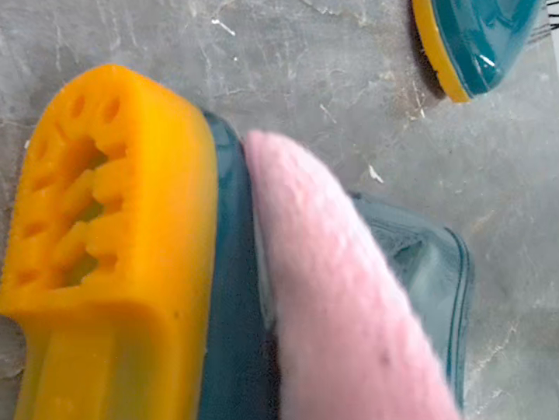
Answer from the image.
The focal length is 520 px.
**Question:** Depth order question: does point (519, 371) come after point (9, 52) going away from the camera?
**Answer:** yes

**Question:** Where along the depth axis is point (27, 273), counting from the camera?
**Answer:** Depth: 12.8 centimeters.

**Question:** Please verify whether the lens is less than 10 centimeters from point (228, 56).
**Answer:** no

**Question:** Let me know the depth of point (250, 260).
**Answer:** Roughly 13.8 centimeters from the viewpoint.

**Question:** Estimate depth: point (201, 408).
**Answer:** I'd estimate 11.5 centimeters.

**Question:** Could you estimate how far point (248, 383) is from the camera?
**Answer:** I'd say 12.4 centimeters.

